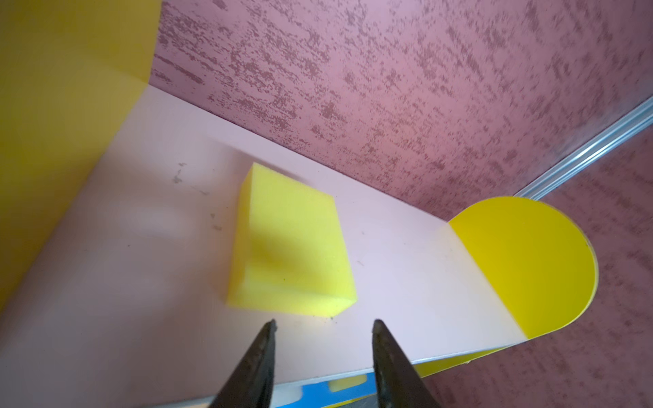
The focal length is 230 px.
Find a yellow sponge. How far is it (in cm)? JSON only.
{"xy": [289, 243], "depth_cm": 13.3}
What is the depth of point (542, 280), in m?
0.328
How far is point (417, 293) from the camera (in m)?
0.234
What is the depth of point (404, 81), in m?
0.351
